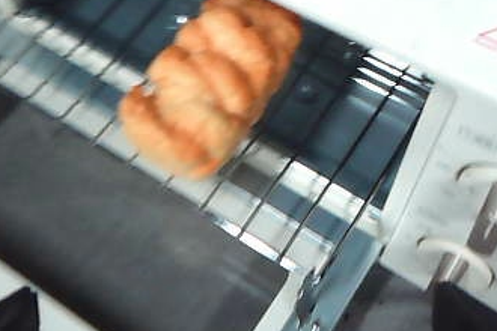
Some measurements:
lateral correction for the oven at pixel 466,122 - Right
range to the bread at pixel 214,81 from gripper tips - 193 mm
distance camera to the oven at pixel 466,122 - 229 mm
